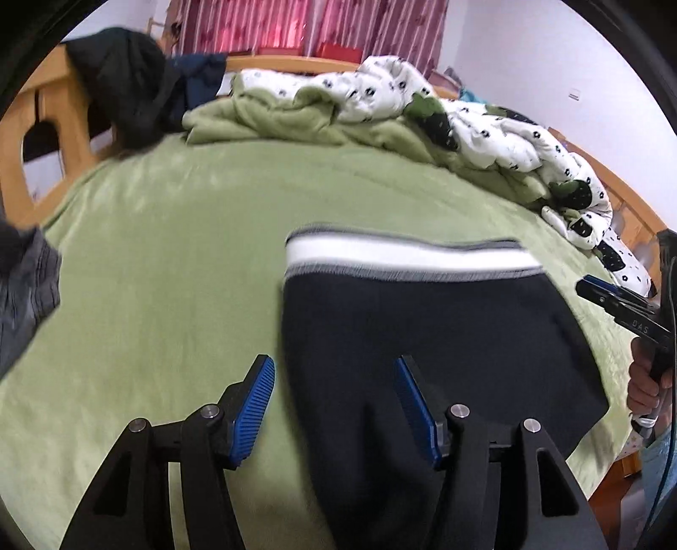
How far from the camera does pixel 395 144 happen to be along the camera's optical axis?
2.041 feet

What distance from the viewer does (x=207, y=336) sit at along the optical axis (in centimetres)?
20.6

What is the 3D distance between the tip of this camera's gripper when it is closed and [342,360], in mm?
39

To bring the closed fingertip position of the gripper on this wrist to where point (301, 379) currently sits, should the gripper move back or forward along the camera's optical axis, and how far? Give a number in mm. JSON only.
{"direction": "forward", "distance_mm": 31}

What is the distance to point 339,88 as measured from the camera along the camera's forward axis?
515 millimetres

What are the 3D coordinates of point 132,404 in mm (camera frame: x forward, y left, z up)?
(148, 161, -88)

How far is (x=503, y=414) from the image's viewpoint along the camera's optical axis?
150mm

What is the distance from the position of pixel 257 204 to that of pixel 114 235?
230 millimetres

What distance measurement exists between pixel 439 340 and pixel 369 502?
0.130 meters

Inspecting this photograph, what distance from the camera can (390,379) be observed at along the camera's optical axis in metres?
0.163

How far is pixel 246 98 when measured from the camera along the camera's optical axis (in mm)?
525

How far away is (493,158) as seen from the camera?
0.556 metres

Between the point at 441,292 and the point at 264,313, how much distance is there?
162 mm

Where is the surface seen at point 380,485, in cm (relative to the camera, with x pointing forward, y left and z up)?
(11.2, -2.5, -10.4)

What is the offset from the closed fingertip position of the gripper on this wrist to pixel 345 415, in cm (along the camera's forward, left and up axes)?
(1.3, -0.7, -3.7)

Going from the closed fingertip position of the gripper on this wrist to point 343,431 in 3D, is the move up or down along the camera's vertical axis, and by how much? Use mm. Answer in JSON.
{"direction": "down", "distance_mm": 44}

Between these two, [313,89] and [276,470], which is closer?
[276,470]

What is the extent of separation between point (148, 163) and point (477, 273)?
0.686 metres

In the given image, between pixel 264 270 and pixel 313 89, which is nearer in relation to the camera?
pixel 264 270

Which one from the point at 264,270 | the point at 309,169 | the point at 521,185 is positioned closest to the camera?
the point at 264,270

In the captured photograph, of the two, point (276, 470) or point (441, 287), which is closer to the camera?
point (276, 470)

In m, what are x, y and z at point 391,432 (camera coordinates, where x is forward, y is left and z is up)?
(0.136, -0.034, -0.081)

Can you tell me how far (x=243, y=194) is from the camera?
37.5 cm

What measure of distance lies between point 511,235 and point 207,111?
2.703ft

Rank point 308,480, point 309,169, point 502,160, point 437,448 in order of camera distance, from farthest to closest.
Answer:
point 502,160 > point 309,169 > point 308,480 > point 437,448

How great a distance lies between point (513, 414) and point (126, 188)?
0.656 m

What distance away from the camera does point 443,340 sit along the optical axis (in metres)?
0.190
